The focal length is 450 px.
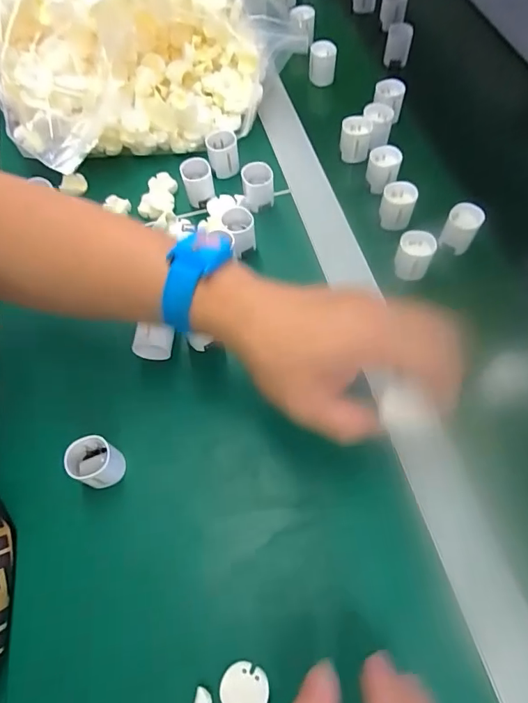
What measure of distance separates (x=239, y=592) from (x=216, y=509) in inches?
2.25

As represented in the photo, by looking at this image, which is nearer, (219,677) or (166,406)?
(219,677)

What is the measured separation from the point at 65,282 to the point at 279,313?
152 millimetres

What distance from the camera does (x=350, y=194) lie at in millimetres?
543

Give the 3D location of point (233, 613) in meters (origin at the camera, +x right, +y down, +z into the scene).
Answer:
(-0.020, 0.168, 0.288)

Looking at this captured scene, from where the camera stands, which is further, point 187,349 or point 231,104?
point 231,104

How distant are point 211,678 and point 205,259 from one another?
0.251 meters

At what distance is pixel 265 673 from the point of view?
269 millimetres

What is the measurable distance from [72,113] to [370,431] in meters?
0.408

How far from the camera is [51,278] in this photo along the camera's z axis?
0.985 feet

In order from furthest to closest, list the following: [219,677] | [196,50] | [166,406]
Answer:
1. [196,50]
2. [166,406]
3. [219,677]

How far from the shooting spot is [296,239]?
1.602 feet

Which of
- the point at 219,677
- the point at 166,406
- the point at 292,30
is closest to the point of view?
the point at 219,677

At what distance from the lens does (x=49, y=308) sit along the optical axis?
316 mm

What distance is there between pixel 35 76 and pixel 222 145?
17.3 cm

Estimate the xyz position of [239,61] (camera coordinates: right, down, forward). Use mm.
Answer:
(-27, -311, 481)

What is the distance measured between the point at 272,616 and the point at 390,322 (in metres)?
0.201

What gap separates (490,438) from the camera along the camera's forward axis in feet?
3.362

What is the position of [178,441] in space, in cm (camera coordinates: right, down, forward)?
(-6.8, 7.2, 35.8)

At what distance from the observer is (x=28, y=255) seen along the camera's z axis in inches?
11.42

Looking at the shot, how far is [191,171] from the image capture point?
0.430m

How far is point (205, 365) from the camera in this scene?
0.372m
